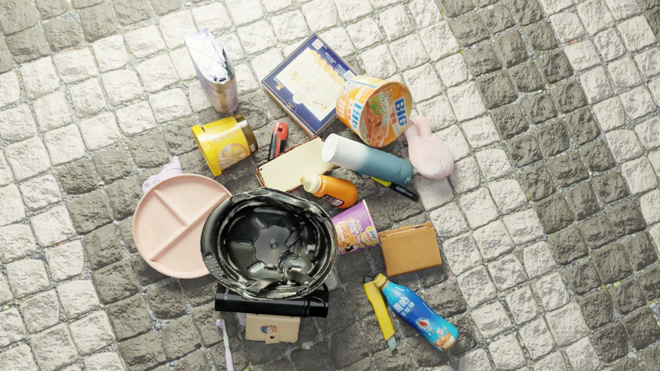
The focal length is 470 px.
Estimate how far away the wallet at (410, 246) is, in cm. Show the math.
Edges: (382, 254), (437, 242)
Real span across the line of sight ≈ 13.1 cm
Span in the image = √((437 - 382)² + (254 - 242)²) = 56 px
Depth = focal length × real span / span in the image = 470 × 13.1 / 56 = 109.9 cm
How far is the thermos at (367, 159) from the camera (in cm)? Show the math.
Edges: (322, 145), (412, 176)
Real span across the line of sight ≈ 21.1 cm
Span in the image = √((412 - 322)² + (176 - 145)²) = 95 px
Depth = focal length × real span / span in the image = 470 × 21.1 / 95 = 104.4 cm
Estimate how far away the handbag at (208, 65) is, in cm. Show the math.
Edges: (197, 32), (233, 112)
Real span across the line of sight ≈ 18.9 cm
Span in the image = √((233 - 197)² + (112 - 32)²) = 88 px
Depth = focal length × real span / span in the image = 470 × 18.9 / 88 = 100.9 cm
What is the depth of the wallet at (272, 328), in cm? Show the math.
Edges: (245, 327), (298, 331)
Real span across the line of sight ≈ 11.6 cm
Span in the image = √((298 - 245)² + (331 - 327)²) = 53 px
Depth = focal length × real span / span in the image = 470 × 11.6 / 53 = 102.9 cm
